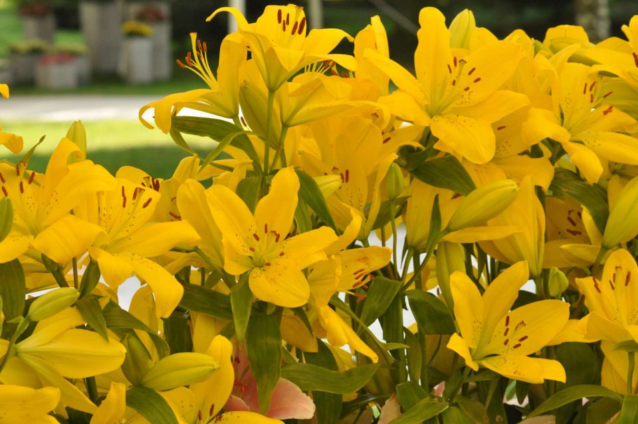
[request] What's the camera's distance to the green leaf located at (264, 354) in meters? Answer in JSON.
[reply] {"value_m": 1.33}
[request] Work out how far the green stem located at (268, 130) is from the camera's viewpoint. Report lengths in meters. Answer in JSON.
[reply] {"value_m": 1.34}
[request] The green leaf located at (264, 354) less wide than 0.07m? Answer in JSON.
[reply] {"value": true}
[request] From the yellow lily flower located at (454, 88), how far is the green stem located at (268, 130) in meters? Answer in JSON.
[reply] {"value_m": 0.19}
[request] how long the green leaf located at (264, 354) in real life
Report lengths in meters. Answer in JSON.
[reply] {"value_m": 0.09}
